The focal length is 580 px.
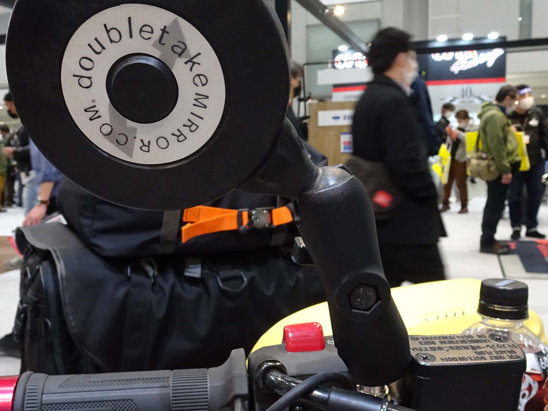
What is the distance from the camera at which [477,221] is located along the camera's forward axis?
652cm

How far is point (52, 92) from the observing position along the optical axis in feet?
1.15

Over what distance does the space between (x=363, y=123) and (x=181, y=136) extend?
5.82 ft

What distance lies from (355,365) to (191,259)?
0.70 m

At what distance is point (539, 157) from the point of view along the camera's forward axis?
5190 mm

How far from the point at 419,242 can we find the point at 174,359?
3.94 feet

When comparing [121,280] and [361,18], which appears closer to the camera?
[121,280]

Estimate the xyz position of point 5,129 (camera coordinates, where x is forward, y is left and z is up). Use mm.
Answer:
(9730, 4646, 1311)

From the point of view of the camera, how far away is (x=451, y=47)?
23.8ft

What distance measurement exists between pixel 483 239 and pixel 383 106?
3216 millimetres

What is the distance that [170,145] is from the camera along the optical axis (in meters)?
0.36

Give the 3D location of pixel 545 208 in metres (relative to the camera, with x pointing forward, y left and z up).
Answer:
(7.72, -3.43, -0.05)

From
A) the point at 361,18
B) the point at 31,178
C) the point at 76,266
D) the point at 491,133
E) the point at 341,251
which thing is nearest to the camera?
the point at 341,251

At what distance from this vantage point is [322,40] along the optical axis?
11363 millimetres

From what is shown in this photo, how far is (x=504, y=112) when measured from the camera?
5.23m

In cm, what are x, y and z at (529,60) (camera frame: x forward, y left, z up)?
(1193, -495, 282)

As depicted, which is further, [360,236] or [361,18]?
[361,18]

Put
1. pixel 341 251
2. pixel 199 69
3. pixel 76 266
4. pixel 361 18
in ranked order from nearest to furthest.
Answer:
pixel 199 69 → pixel 341 251 → pixel 76 266 → pixel 361 18

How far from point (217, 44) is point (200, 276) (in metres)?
0.79

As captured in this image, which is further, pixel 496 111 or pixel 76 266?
pixel 496 111

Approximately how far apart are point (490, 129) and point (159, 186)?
4.84 meters

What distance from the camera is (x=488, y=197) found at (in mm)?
4990

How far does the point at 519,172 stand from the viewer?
513cm
